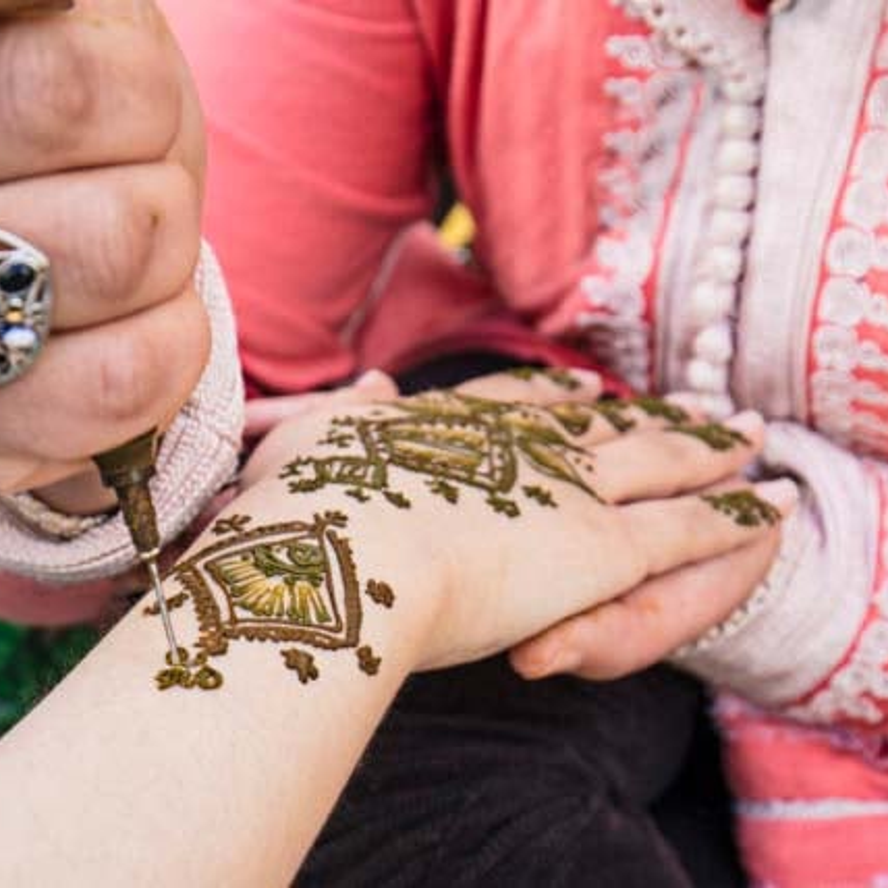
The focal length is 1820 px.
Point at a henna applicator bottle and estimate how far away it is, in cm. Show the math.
Position in the image: (140, 511)
Endpoints: (125, 445), (175, 664)
Apparent size = √((175 - 125)² + (664 - 445)²) = 225 px
True size ≈ 5.1 cm
Distance from the camera = focal length × true size / apparent size = 1820 × 5.1 / 225 = 41.3 cm
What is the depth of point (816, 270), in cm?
53.5
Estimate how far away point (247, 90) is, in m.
0.580
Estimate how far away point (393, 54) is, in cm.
58.6
